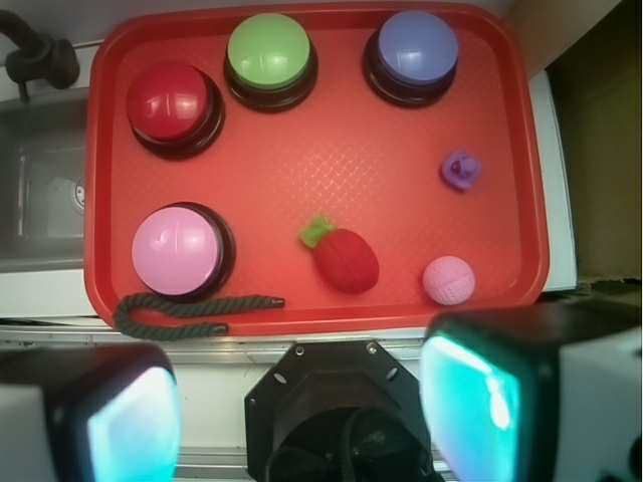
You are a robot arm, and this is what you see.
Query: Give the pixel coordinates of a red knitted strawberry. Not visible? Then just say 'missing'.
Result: (345, 258)
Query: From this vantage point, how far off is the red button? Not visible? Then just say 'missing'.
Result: 26.9 cm.
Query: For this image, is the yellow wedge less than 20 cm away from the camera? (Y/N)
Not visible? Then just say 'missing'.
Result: missing
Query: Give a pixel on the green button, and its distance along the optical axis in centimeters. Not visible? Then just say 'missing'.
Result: (267, 53), 27.5 cm
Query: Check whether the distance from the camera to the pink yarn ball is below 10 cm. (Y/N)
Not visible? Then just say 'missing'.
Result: N.
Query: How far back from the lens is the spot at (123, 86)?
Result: 30.9 cm.
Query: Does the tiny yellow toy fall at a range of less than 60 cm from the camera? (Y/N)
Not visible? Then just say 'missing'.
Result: missing
